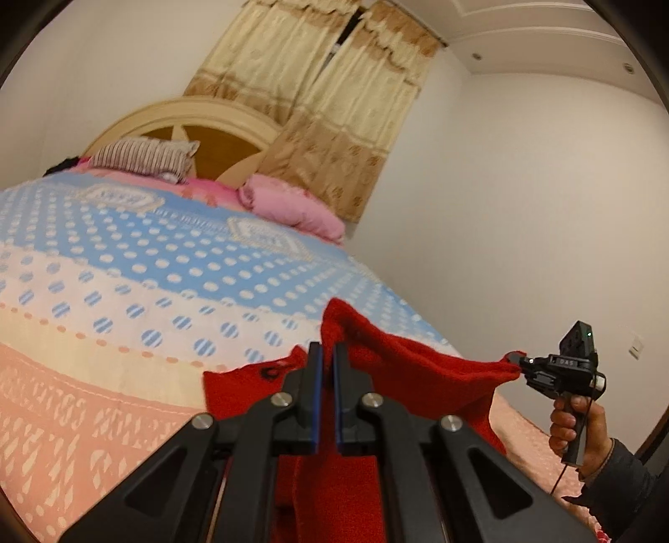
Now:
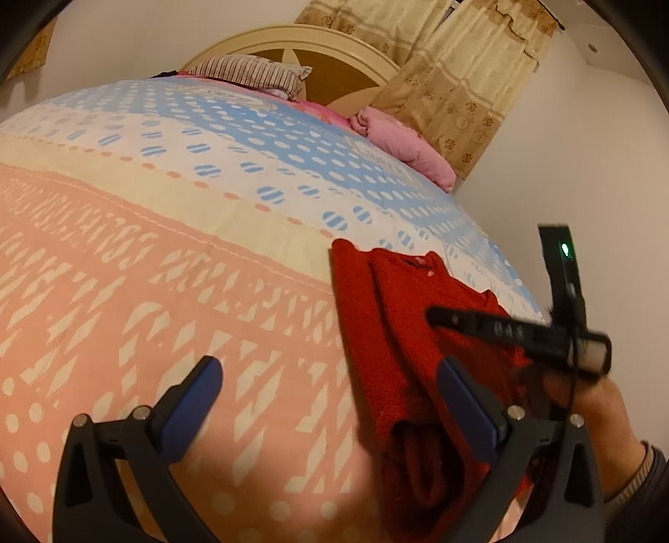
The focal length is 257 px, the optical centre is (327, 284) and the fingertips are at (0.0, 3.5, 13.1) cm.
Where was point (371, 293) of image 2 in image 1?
[231, 408]
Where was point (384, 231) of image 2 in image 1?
[250, 339]
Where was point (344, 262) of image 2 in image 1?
[210, 389]
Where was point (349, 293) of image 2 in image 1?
[217, 413]
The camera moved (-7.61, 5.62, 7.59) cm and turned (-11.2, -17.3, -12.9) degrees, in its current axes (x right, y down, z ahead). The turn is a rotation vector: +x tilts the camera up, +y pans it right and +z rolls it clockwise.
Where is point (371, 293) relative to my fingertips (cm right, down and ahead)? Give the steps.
In image 1: (231, 408)
Lens distortion: too large to triangulate
Estimated depth ≈ 17.7 cm
Right of the camera = (x - centre x) · depth / focal length = (371 - 327) · 17.7 / 257 = 3.0 cm
Down from the camera = (y - centre y) · depth / focal length = (293 - 284) · 17.7 / 257 = 0.6 cm
From the fingertips = (right, down, depth) - fingertips = (3.0, 0.6, 17.7) - (0.0, 3.5, 13.1) = (3.0, -2.9, 4.6) cm
If I closed now, would that point be between the fingertips? no
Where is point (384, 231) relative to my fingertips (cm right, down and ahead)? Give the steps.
In image 1: (250, 339)
Lens distortion: too large to triangulate
Estimated depth ≈ 30.2 cm
Right of the camera ≈ 6.8 cm
Down from the camera ≈ -6.5 cm
From the fingertips = (right, down, depth) - fingertips = (6.8, -6.5, 30.2) - (0.0, 3.5, 13.1) = (6.8, -10.0, 17.1) cm
If I closed now, would that point be between the fingertips? no
